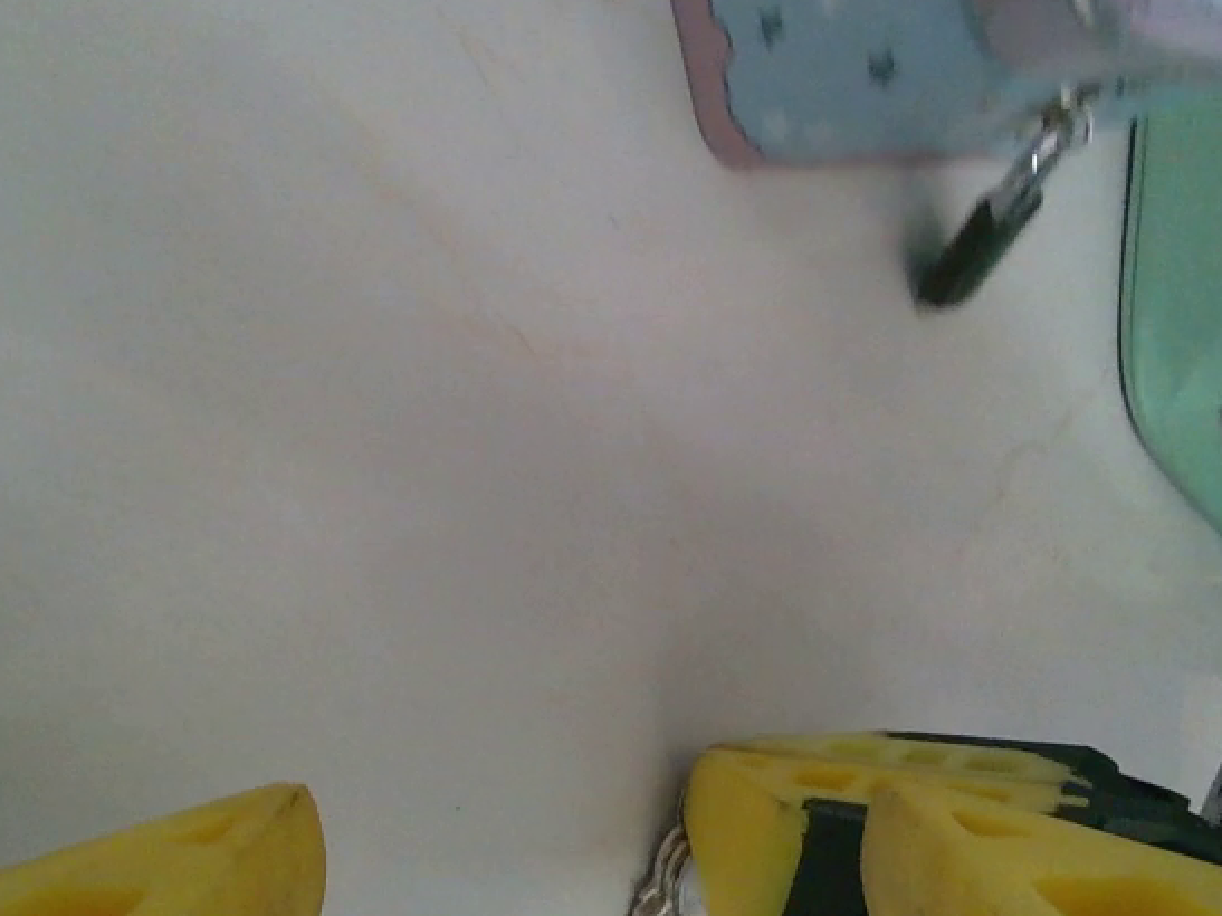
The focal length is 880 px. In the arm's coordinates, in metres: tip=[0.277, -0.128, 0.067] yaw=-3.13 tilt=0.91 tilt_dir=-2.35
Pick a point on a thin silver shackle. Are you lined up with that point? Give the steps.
Thin silver shackle: pixel (972, 244)
Going straight down, the gripper lands at: (367, 761)
Offset right in the image ≈ 0.154 m
Offset up in the image ≈ 0.114 m
Image right, in the arm's axes = (cos(yaw), sin(yaw)) = (cos(-3.13), sin(-3.13)) = (-1.000, -0.012)
Image up, in the arm's axes = (-sin(yaw), cos(yaw)) = (0.012, -1.000)
Move = offset right · image right + offset up · image up = 0.154 · (-1.000, -0.012) + 0.114 · (0.012, -1.000) = (-0.153, -0.116) m
Target = tip + move = (0.277, -0.128) + (-0.153, -0.116) = (0.124, -0.244) m
Length of the move = √((-0.153)² + (-0.116)²) = 0.192 m
Lined up (within 0.02 m)? 0.192 ≥ 0.02, so no
